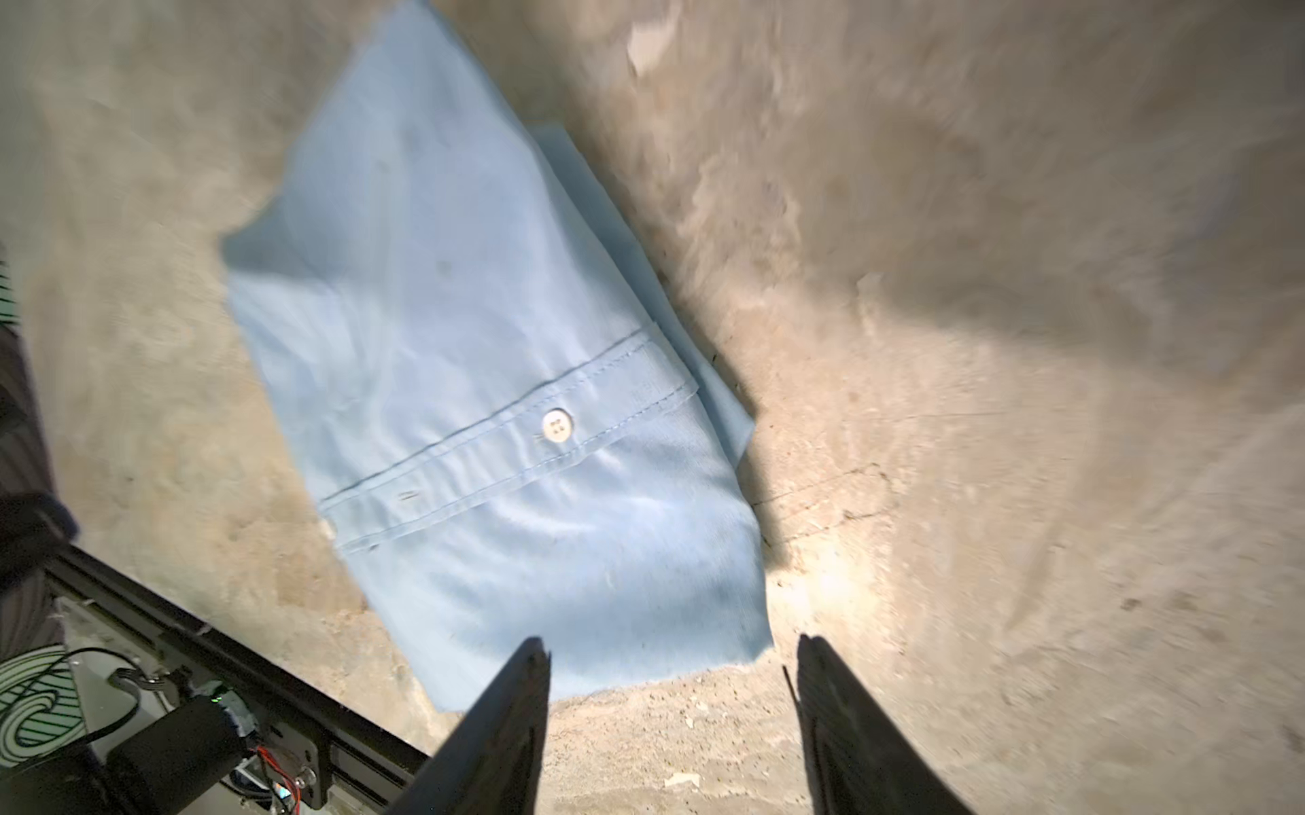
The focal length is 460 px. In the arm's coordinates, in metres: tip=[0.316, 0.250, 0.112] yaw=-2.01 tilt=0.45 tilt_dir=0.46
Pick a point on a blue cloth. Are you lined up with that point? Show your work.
Blue cloth: at (450, 301)
Going straight down, the gripper lands at: (744, 498)
Gap right in the image ≈ -0.104 m
Gap up in the image ≈ 0.069 m
Image right, in the arm's axes = (cos(yaw), sin(yaw)) = (cos(-2.01), sin(-2.01)) = (-0.425, -0.905)
Image up, in the arm's axes = (-sin(yaw), cos(yaw)) = (0.905, -0.425)
Move = gap right × image right + gap up × image up = -0.104 × (-0.425, -0.905) + 0.069 × (0.905, -0.425) = (0.107, 0.065) m
Target = tip + move = (0.316, 0.250) + (0.107, 0.065) = (0.423, 0.315) m
Distance to move = √(0.107² + 0.065²) = 0.125 m
Lined up (within 0.02 m)? 0.125 ≥ 0.02, so no
